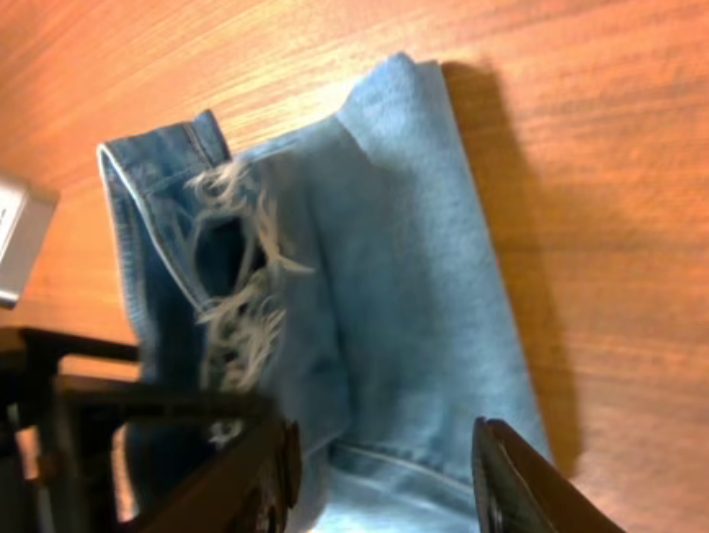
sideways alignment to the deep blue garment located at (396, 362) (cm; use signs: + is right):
0.4
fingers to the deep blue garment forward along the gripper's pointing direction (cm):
15.1
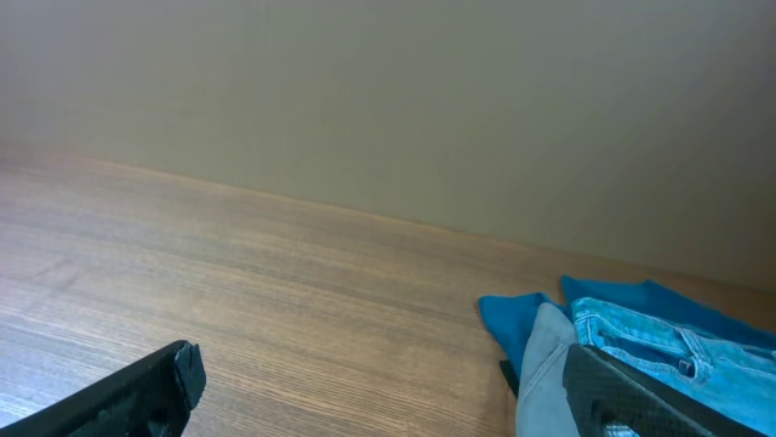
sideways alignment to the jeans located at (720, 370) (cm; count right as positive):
29.5
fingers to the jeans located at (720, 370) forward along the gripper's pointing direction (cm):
18.7
